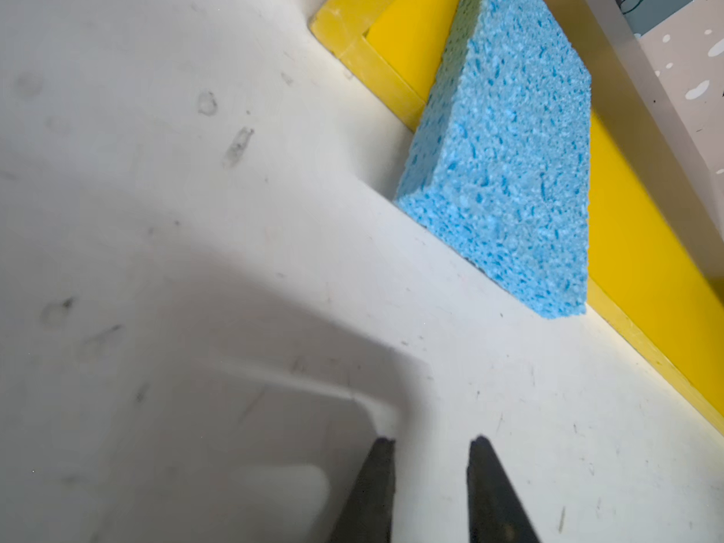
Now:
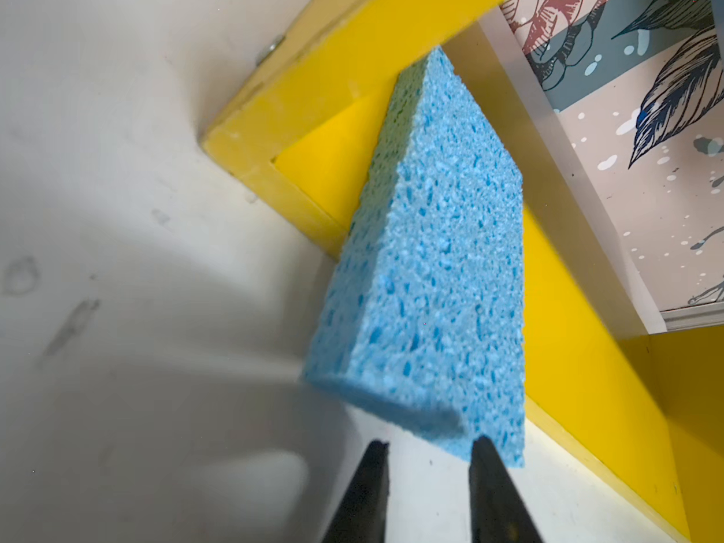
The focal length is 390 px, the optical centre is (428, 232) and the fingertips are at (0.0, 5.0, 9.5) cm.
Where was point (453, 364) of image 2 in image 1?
[519, 210]
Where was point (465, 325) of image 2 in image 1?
[530, 184]
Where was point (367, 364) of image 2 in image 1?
[446, 182]
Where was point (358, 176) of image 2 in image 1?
[434, 60]
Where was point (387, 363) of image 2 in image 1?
[462, 187]
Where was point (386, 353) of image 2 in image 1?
[461, 180]
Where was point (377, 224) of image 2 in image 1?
[451, 87]
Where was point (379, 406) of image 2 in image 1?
[455, 220]
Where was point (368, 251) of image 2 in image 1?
[444, 107]
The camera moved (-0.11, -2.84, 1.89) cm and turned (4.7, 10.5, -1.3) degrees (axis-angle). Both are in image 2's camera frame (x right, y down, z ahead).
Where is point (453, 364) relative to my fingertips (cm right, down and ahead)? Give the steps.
Match in image 1: (519, 210)
Lens distortion: small, but non-square pixels can throw off triangulation
Depth by eye: about 10.3 cm
Right of the camera: about 0.7 cm
Down from the camera: about 3.3 cm
Offset = (right, down, depth) - fingertips = (0.7, 3.3, 10.3) - (0.0, 5.0, 9.5) = (0.7, -1.7, 0.8) cm
Would closing now pinch that exact spot? maybe
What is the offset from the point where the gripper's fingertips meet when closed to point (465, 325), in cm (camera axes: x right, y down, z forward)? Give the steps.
Match in image 1: (530, 184)
Lens distortion: small
Without the rotation = (530, 184) rotated by (-4.7, -10.5, 1.3) degrees = (457, 219)
Disparity in y = 219 - 325 = -106 px
Pixels from centre = 219 - 232 = -13 px
Depth = (focal length * move down - pixels from centre * move ahead) / disparity = (390 * (-2.84) - (-13) * 1.89) / (-106) = (-1107.6 - (-24.57)) / (-106) = -1083.03 / (-106) = 10.2 cm
Right of the camera: about 1.0 cm
Down from the camera: about 2.3 cm
Offset = (right, down, depth) - fingertips = (1.0, 2.3, 10.2) - (0.0, 5.0, 9.5) = (1.0, -2.7, 0.7) cm
Would closing now pinch that exact spot? no
